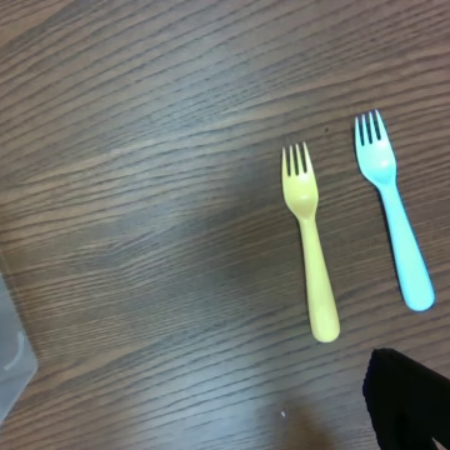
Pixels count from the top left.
Question: A hand sweeping in sideways from the right side of the frame would come level with which one first, the yellow fork near x=299, y=181 or the pale blue fork near x=374, y=148?
A) the pale blue fork
B) the yellow fork
Answer: A

Question: Which of the pale blue fork near x=374, y=148 or the yellow fork near x=299, y=181 would a right-to-left scan of the image pass over second?
A) the yellow fork
B) the pale blue fork
Answer: A

